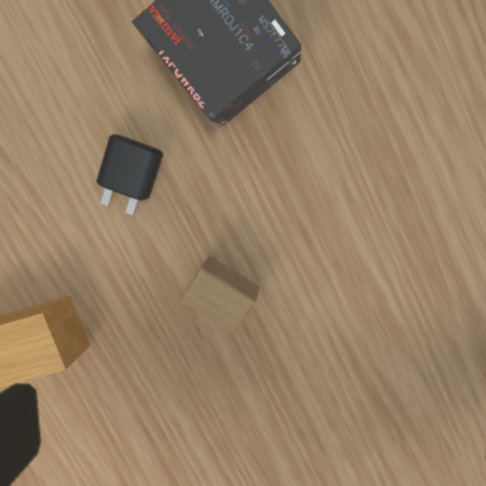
- Where does the block seen at (24,344) sit laterally compared with the fingertips?
- Left by 215 millimetres.
- Where does the plug seen at (128,170) sit laterally compared with the fingertips?
- Left by 130 millimetres.
- Where does the box seen at (220,49) sit laterally compared with the fingertips?
- Left by 46 millimetres.
- Where does pixel (363,305) sit laterally compared with the fingertips?
- Right by 67 millimetres.
- Where does pixel (75,406) sit laterally compared with the fingertips?
- Left by 203 millimetres.
- Looking through the wrist camera, do I go up or down to face the plug seen at (128,170) head-on?
- Up.
- Say whether I should move up or down, in my camera's view, to point at the box seen at (220,49).
- Up.
